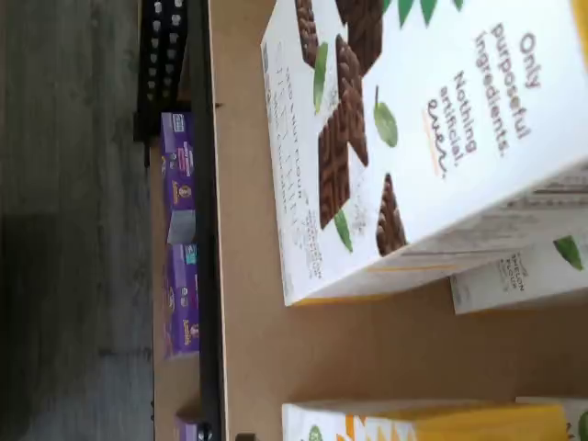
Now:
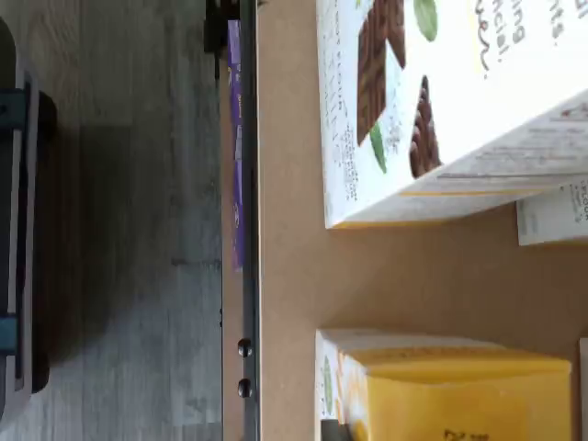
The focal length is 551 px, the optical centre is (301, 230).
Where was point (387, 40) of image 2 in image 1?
[348, 143]
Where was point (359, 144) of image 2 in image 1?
[323, 228]
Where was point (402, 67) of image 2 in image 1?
[365, 165]
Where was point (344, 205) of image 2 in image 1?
[306, 283]
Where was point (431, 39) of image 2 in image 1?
[392, 145]
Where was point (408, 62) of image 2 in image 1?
[370, 161]
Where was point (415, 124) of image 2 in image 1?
[381, 212]
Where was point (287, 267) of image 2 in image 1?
[250, 345]
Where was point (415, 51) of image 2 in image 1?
[377, 154]
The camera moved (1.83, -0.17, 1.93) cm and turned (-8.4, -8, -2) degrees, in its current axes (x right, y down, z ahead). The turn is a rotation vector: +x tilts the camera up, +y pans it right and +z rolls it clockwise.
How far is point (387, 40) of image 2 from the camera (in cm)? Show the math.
Same point in image 1: (348, 143)
Lens distortion: small
Corrected for the turn = (348, 143) rotated by (8.4, 8, 2) degrees = (435, 58)
Shift in x = 435 − 387 = 48 px
Pixels from centre = 435 − 301 = 134 px
Depth = (focal length × move right − pixels from centre × move ahead) / shift = (551 × 1.83 − 134 × 1.93) / 48 = (1008.33 − 258.62) / 48 = 749.71 / 48 = 15.6 cm
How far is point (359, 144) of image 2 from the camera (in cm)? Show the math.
Same point in image 1: (323, 228)
Lens distortion: small
Corrected for the turn = (323, 228) rotated by (8.4, 8, 2) degrees = (403, 148)
Shift in x = 403 − 359 = 44 px
Pixels from centre = 403 − 301 = 102 px
Depth = (focal length × move right − pixels from centre × move ahead) / shift = (551 × 1.83 − 102 × 1.93) / 44 = (1008.33 − 196.86) / 44 = 811.47 / 44 = 18.4 cm
